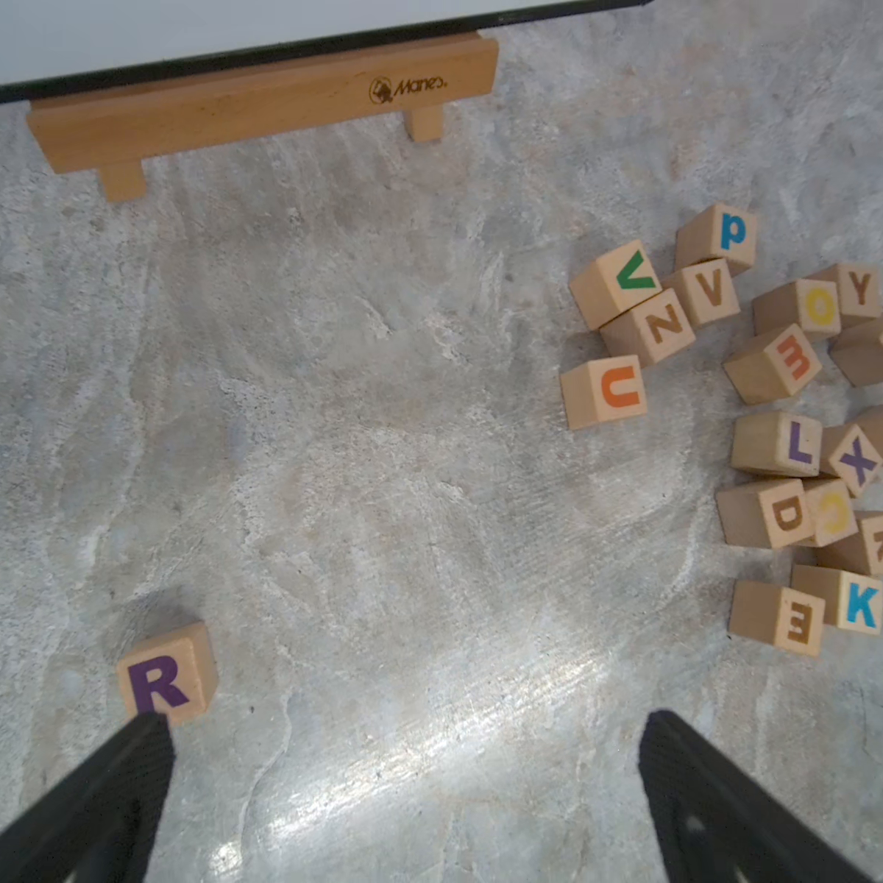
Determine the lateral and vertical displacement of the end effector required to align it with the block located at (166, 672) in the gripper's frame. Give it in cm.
Left 9.7 cm, down 7.5 cm

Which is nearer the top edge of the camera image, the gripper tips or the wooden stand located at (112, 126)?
The wooden stand located at (112, 126)

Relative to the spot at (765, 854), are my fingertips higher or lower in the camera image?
Higher

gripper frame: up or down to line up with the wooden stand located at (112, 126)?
Up

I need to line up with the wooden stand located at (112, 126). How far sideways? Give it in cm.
Left 11.2 cm

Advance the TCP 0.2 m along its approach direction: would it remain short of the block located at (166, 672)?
No

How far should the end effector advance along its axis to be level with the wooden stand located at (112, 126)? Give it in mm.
157 mm

